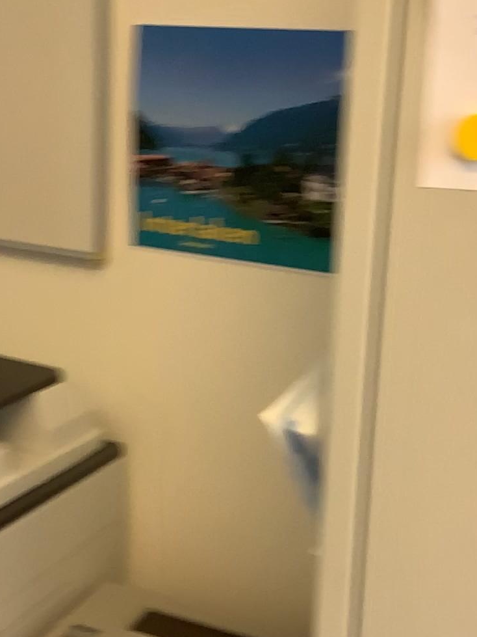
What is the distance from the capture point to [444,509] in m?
0.73

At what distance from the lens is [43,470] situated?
4.17 ft

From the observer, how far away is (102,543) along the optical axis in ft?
4.62

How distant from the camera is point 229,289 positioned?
136 centimetres

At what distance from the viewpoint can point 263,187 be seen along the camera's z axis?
132cm

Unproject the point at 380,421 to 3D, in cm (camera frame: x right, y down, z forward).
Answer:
(10, 7, 74)

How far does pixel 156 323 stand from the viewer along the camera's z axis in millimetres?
1431

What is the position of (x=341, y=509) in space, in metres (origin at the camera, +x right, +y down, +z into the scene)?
(0.08, 0.14, 0.77)

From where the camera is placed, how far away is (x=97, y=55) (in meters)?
1.36

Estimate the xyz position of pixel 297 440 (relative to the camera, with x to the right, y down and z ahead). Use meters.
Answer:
(0.06, 0.12, 1.00)

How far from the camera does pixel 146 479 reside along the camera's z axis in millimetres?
1482

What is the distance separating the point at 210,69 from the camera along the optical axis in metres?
1.30
